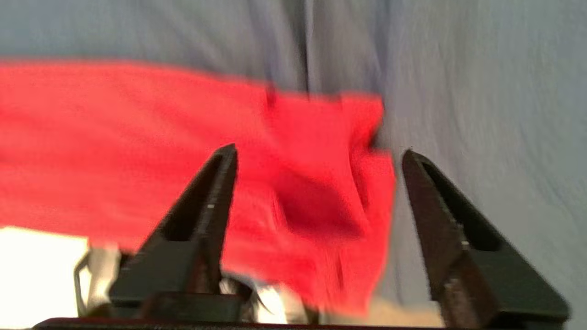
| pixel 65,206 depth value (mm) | 191 |
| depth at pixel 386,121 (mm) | 177 |
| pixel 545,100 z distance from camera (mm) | 158 |
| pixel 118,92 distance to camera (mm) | 195 |
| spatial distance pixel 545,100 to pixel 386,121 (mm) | 84 |
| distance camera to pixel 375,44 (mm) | 169 |
